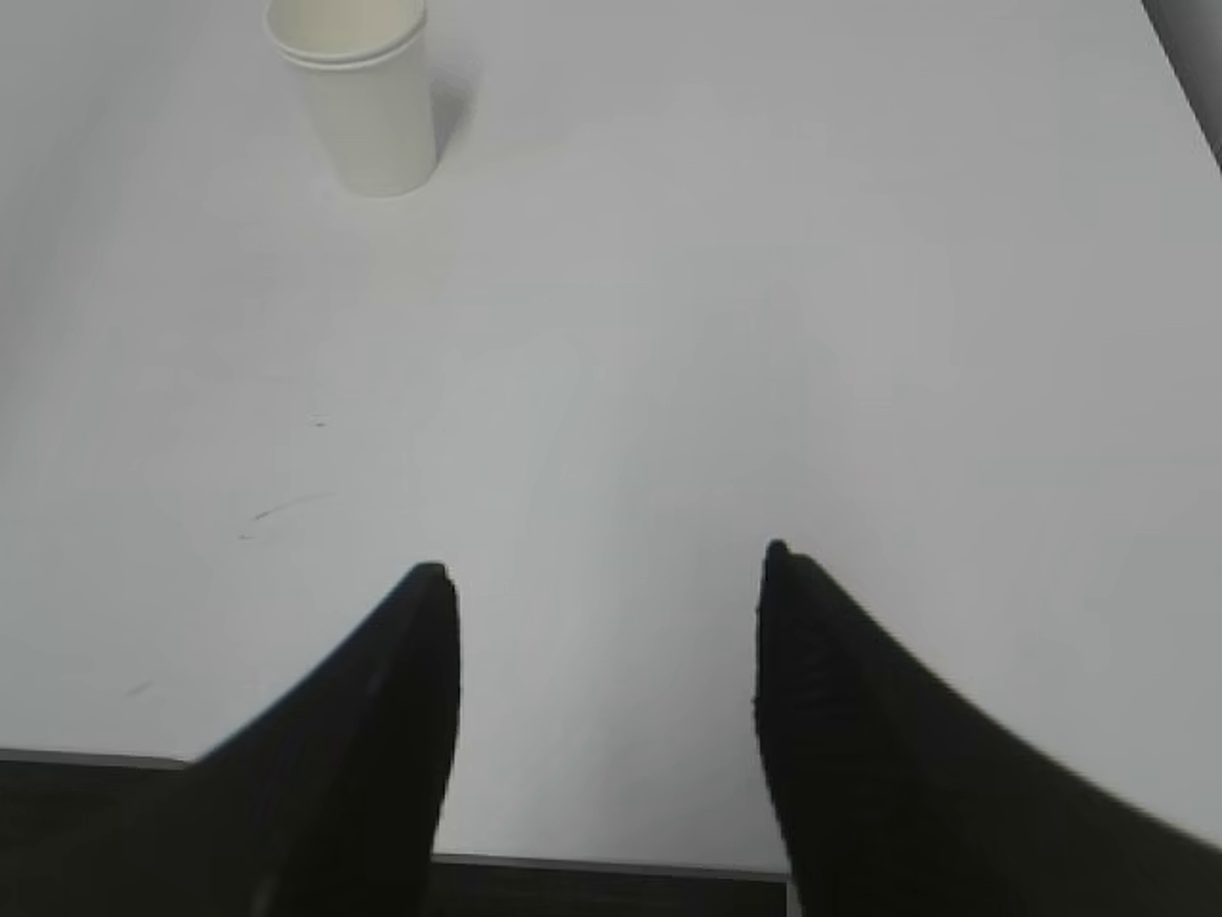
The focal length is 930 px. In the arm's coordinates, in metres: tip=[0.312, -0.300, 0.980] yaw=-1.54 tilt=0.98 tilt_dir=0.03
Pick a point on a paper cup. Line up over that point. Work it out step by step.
Paper cup: pixel (392, 132)
Going straight down, the gripper lands at: (599, 856)
Error right in the picture ≈ -0.094 m
Error up in the picture ≈ 0.314 m
Picture right, in the arm's axes = (cos(yaw), sin(yaw)) = (cos(-1.54), sin(-1.54)) = (0.031, -1.000)
Picture up, in the arm's axes = (-sin(yaw), cos(yaw)) = (1.000, 0.031)
Move = error right × picture right + error up × picture up = -0.094 × (0.031, -1.000) + 0.314 × (1.000, 0.031) = (0.311, 0.104) m
Goal = tip + move = (0.312, -0.300) + (0.311, 0.104) = (0.623, -0.196) m
Length of the move = √(0.311² + 0.104²) = 0.328 m
Lined up before the move (within 0.02 m)? 0.328 ≥ 0.02, so no
